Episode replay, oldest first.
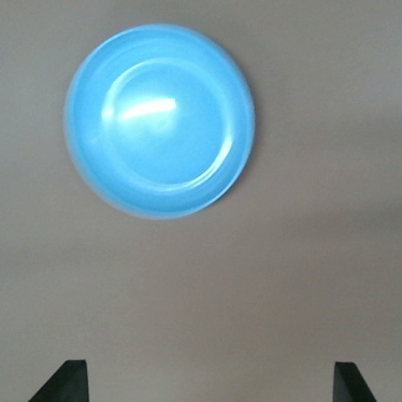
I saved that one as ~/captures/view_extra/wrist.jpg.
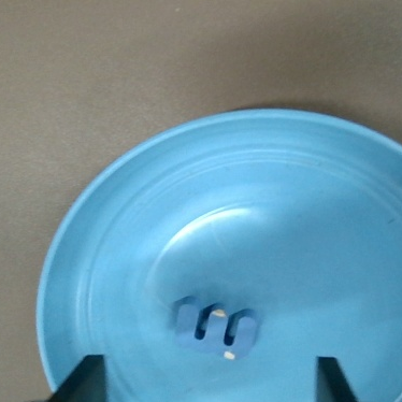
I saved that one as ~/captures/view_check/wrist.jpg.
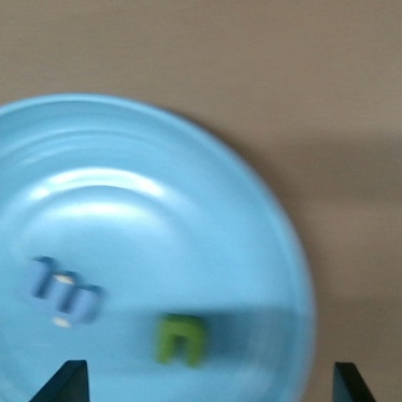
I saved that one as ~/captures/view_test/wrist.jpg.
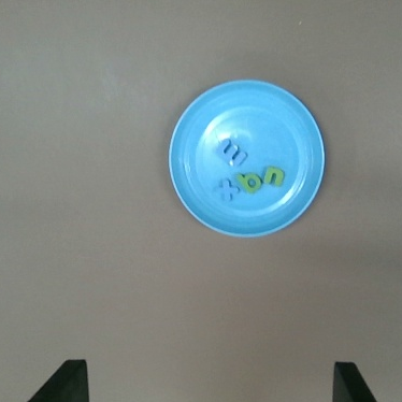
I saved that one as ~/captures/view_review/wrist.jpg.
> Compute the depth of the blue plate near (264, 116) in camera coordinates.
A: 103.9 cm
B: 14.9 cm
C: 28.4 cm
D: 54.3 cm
D
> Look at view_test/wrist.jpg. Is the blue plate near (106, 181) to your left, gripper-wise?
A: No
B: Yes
B
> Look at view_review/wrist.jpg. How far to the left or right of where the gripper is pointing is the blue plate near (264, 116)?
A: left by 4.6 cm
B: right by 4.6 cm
B
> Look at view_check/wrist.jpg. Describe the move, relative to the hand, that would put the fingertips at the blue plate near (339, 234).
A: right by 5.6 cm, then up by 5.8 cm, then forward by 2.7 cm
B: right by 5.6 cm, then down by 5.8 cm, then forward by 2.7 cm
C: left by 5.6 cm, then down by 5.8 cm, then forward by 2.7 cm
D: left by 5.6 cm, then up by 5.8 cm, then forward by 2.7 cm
A
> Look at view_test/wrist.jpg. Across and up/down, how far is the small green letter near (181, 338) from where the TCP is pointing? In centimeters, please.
left by 1.7 cm, then up by 0.4 cm
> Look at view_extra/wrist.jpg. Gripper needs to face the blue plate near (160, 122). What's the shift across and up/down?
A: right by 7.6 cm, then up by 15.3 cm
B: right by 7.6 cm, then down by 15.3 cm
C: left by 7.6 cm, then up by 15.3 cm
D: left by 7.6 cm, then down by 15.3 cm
C
